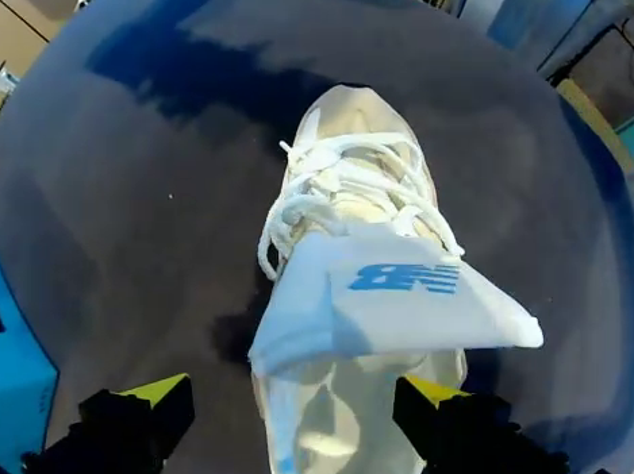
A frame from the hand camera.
1. Depth to point (223, 404), please. Report lengths in centimeters. Reply in plain English.
In camera coordinates, point (223, 404) has a depth of 19.0 centimeters.
2. Which of these is closer to the viewer: point (81, 228) or point (249, 384)? Reply in plain English.
Checking point (81, 228) against point (249, 384), the one with less depth is point (249, 384).
3. Checking: how far is point (502, 228) from my camera right now in centimeters? Reply in plain English.
Looking through the camera, point (502, 228) is about 21.1 centimeters away.
4. What is the direct line distance between point (112, 174) and point (502, 228) in centimeters? Reply in plain English.
The distance separating point (112, 174) and point (502, 228) is roughly 37.0 centimeters.
5. Please estimate how far point (223, 404) lies from point (249, 384). Report lengths in centimeters. Reply in plain English.
Point (223, 404) and point (249, 384) sit about 3.0 centimeters from each other.
6. please estimate depth for point (107, 199)
Report lengths in centimeters. Reply in plain English.
The distance between the lens and point (107, 199) is 22.7 centimeters.
7. Quick one: depth of point (148, 69) in centimeters? Reply in plain English.
Point (148, 69) sits 25.9 centimeters from the camera.
